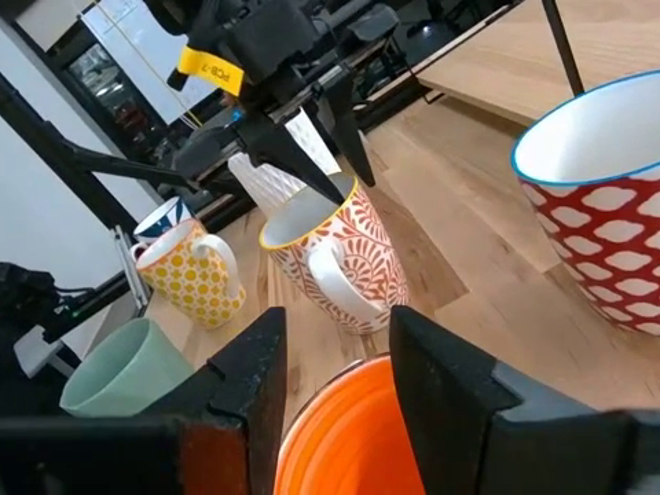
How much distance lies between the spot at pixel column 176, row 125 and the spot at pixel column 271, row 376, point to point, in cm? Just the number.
349

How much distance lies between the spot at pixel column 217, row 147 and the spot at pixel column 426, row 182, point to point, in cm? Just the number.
26

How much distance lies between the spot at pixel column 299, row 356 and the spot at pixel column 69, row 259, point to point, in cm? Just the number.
272

